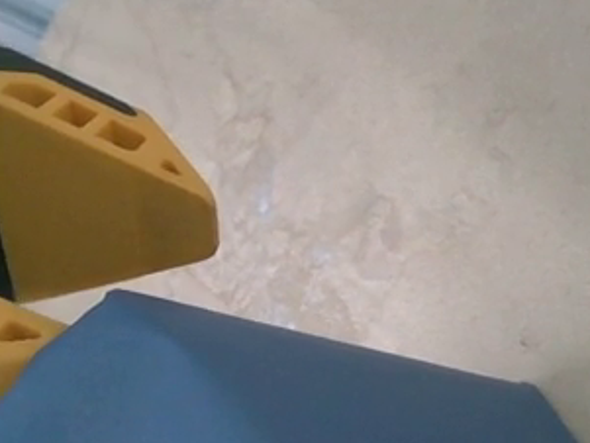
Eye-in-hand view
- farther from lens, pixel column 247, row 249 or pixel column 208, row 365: Pixel column 247, row 249
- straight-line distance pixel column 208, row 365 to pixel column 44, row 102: 93 mm
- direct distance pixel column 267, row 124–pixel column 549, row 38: 145 mm
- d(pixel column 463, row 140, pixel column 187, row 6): 234 mm
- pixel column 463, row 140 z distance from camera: 280 mm
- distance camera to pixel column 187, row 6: 458 mm
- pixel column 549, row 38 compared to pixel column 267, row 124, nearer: Pixel column 549, row 38
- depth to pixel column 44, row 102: 188 mm
